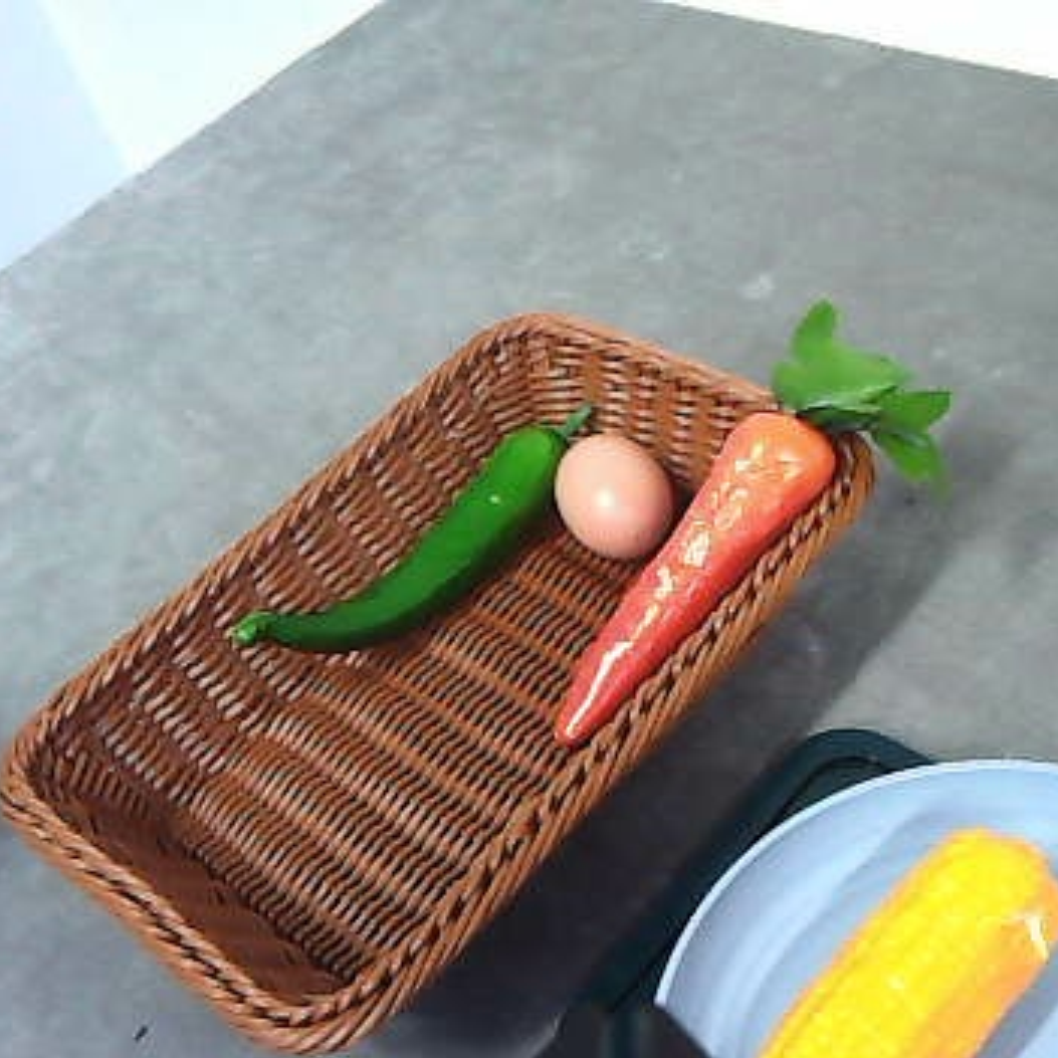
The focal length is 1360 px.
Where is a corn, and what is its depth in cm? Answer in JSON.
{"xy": [935, 966], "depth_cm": 36.4}
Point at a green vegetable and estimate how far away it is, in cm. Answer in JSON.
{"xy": [507, 495], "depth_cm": 53.3}
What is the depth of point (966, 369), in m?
0.58
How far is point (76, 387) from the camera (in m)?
0.72
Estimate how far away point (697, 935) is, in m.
0.41
